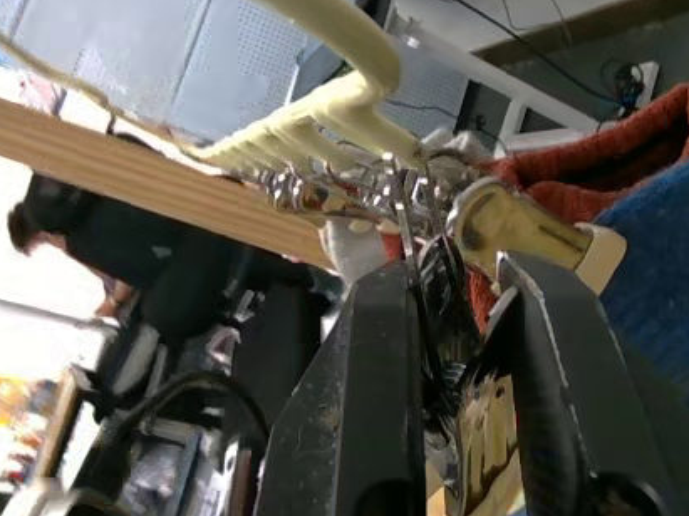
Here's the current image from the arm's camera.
1. In terms of distance from the camera, does the clip at (x=508, y=237) exceed pixel (x=565, y=401)?
A) Yes
B) No
A) Yes
2. What depth does the camera see pixel (x=339, y=451) at?
A) 5.3 inches
B) 2.5 inches
B) 2.5 inches
3. how far away is pixel (x=419, y=297) from the camera in this shot
A) 3.6 inches
B) 1.7 inches
A) 3.6 inches
